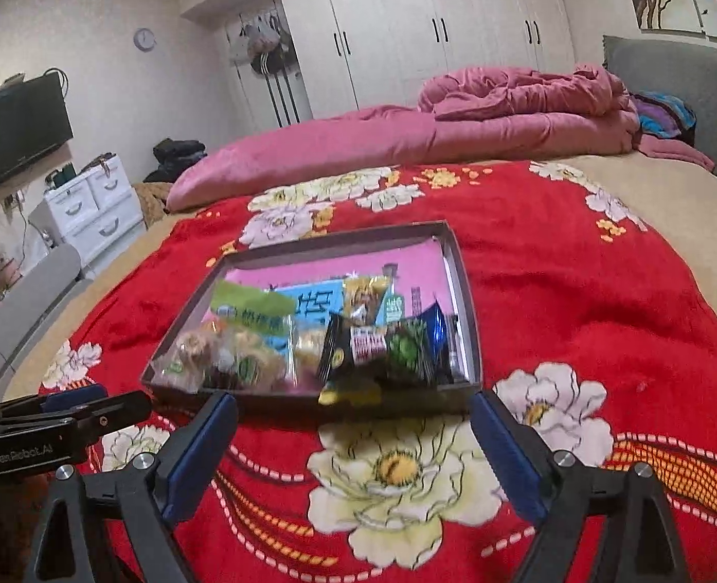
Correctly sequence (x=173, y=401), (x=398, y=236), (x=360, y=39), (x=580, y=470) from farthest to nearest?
(x=360, y=39), (x=398, y=236), (x=173, y=401), (x=580, y=470)

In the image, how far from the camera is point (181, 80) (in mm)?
2025

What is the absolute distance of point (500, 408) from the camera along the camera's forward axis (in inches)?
3.72

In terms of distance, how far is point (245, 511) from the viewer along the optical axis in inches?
6.51

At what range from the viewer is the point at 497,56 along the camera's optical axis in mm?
1875

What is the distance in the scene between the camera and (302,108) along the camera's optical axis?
2944mm

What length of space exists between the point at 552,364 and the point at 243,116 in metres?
3.75

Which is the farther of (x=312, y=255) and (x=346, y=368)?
(x=312, y=255)

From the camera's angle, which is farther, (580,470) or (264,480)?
(264,480)

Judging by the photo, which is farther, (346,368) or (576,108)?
(576,108)

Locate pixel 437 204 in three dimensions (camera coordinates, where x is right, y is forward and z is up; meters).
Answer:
(0.112, 0.426, 0.124)

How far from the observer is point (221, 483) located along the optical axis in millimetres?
188

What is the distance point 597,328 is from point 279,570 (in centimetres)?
31.3

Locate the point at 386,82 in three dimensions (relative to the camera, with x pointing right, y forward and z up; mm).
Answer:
(230, 2202, 1743)

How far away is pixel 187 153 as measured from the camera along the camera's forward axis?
1.96 meters

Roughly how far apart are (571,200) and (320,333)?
407mm

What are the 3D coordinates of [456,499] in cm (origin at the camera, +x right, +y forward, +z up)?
(5.7, 14.7, -11.9)

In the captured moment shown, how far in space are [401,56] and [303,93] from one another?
1228 millimetres

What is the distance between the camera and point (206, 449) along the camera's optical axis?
0.264ft

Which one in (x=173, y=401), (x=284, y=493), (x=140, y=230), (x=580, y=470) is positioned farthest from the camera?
(x=140, y=230)

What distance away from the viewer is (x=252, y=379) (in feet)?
0.76

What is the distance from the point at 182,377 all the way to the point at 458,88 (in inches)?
41.53

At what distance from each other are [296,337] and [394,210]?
0.27 m
